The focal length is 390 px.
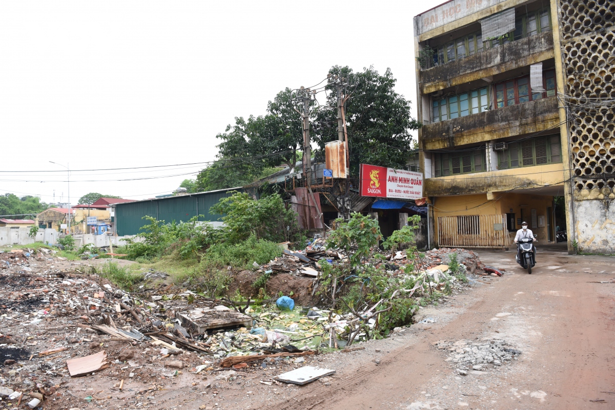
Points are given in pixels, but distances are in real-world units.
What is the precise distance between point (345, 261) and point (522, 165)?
40.8 feet

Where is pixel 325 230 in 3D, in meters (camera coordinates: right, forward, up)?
(0.85, 18.20, -1.19)

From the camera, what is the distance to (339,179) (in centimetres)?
1800

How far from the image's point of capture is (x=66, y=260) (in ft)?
51.6

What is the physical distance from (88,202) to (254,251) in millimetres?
69184

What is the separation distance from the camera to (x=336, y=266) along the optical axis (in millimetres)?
9953

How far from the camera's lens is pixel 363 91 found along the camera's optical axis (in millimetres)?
20203

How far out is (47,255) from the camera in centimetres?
1686

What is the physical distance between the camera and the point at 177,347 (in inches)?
252

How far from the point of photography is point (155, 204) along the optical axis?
29.0 meters

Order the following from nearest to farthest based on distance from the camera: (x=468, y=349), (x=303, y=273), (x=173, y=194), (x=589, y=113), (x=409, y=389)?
(x=409, y=389) → (x=468, y=349) → (x=303, y=273) → (x=589, y=113) → (x=173, y=194)

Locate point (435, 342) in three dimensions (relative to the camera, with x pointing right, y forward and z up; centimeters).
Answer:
(180, 550, -194)

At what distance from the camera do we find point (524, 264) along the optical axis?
38.5ft

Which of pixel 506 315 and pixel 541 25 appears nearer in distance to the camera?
pixel 506 315

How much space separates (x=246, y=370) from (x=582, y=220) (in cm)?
1611

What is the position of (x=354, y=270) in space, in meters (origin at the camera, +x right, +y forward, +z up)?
(1.21, 10.00, -1.67)

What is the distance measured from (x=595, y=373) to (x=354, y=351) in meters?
2.70

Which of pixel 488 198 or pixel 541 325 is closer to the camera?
pixel 541 325

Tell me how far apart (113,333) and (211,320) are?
6.74 feet

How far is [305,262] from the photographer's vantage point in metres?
13.4

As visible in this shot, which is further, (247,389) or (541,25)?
(541,25)

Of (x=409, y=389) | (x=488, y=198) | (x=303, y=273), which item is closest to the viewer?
(x=409, y=389)

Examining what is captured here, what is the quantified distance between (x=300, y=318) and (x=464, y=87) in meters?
16.0
